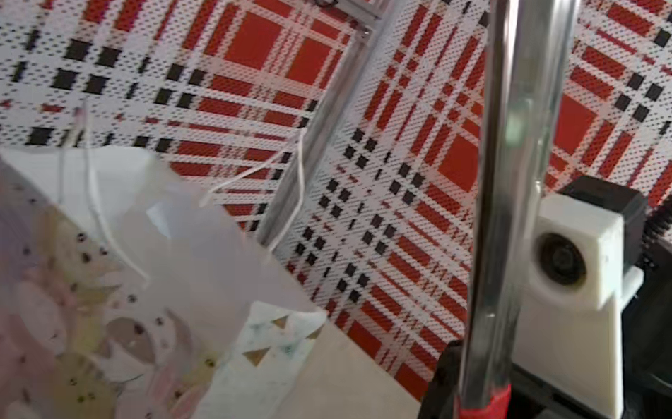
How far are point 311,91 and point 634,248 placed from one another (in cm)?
72.9

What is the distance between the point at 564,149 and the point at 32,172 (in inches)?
24.29

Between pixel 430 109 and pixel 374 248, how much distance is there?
0.825ft

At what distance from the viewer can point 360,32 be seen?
809 millimetres

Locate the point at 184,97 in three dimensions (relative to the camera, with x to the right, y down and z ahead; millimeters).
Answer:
(-184, -138, 694)

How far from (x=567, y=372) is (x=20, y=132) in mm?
598

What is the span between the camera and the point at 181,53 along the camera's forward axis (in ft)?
2.125

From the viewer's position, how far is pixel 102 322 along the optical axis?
1.083ft

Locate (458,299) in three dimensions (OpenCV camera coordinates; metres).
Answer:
(0.208, 0.142, 0.786)

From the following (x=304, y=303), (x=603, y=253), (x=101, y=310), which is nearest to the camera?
(x=603, y=253)

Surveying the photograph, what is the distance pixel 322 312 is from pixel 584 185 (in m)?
0.236

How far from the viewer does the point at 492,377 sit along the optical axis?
0.427 feet

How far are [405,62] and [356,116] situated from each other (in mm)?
129

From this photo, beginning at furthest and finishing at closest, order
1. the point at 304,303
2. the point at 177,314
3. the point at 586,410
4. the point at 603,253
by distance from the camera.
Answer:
1. the point at 304,303
2. the point at 177,314
3. the point at 586,410
4. the point at 603,253

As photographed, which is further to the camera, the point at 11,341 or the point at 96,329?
the point at 11,341

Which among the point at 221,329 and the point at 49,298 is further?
the point at 49,298

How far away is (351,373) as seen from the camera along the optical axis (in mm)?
756

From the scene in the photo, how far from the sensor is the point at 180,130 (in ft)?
2.374

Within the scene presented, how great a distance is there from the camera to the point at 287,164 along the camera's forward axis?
917 millimetres

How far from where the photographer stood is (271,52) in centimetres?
73.4

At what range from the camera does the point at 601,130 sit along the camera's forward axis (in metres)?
0.637

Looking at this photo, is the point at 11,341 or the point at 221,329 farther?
the point at 11,341

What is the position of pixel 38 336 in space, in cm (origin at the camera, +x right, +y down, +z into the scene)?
(-16.9, 7.0, 35.5)
